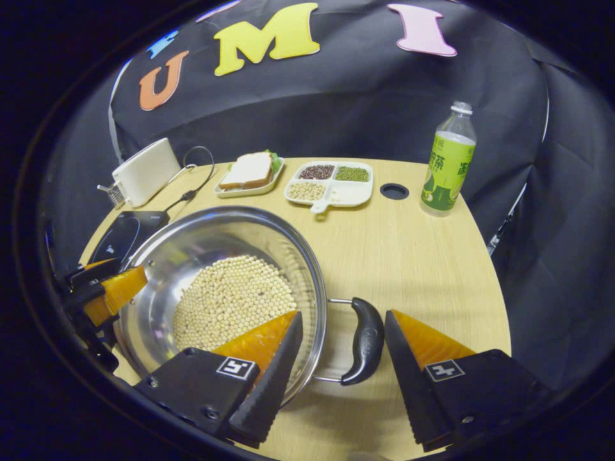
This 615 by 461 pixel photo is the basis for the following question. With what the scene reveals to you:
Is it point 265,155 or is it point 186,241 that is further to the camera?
point 265,155

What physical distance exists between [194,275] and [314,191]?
0.863ft

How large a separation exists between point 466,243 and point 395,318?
0.221 meters

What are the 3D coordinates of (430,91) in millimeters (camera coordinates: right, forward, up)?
(310, 369, 448)

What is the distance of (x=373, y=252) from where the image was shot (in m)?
0.266

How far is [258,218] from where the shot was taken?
224 millimetres

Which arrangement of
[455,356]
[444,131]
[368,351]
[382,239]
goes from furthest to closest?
[382,239]
[444,131]
[368,351]
[455,356]

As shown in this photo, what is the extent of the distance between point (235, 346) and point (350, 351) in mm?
135

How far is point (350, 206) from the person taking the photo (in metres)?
0.347

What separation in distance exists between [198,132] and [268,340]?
81.7 cm

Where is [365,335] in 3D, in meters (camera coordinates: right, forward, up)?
(0.037, 0.121, -0.082)

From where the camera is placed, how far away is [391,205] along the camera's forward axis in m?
0.333

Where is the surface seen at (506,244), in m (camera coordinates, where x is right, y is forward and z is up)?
(0.811, 0.553, -0.064)

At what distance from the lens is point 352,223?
0.316 metres

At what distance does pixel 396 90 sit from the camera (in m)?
0.405

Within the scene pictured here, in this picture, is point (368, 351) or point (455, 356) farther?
point (368, 351)

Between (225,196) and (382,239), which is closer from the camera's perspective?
(382,239)

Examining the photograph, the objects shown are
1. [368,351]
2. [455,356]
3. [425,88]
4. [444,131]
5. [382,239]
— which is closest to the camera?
[455,356]

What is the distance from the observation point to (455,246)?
0.794ft

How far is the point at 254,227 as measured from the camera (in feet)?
0.771

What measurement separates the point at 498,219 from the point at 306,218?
793 mm

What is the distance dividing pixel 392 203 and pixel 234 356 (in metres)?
0.340

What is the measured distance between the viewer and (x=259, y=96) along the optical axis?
508 mm
